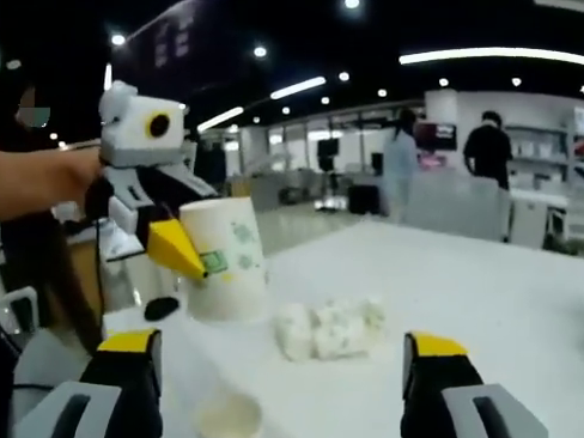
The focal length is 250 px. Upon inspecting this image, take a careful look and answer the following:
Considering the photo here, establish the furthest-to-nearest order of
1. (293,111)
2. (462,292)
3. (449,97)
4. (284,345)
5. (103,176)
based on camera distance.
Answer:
(293,111)
(449,97)
(462,292)
(284,345)
(103,176)

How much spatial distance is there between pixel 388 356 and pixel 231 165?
576.7 cm

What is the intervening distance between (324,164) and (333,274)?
178.31 inches

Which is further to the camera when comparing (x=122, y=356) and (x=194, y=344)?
(x=194, y=344)

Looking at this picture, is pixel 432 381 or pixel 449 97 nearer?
pixel 432 381

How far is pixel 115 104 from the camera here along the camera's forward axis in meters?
0.167

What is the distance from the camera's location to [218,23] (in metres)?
0.488

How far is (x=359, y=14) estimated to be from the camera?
229.8 centimetres

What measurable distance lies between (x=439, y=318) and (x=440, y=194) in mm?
759

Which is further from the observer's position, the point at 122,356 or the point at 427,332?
the point at 427,332

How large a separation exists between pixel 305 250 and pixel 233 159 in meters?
5.210

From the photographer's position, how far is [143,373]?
0.207 feet

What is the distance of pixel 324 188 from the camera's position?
5631 millimetres

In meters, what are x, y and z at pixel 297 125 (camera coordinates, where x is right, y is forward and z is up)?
(0.144, 5.692, 2.214)

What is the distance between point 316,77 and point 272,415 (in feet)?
15.933

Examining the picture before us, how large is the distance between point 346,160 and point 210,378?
5.733m

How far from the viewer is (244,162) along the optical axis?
5.773 m

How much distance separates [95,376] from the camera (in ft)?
0.175

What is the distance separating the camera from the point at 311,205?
566.2cm

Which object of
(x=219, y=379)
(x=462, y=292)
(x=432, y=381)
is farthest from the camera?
(x=462, y=292)

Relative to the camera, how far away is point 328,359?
382 mm

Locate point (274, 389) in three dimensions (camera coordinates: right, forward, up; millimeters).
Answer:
(-23, 320, -258)

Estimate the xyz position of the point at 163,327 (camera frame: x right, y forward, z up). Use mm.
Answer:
(-282, 471, -240)
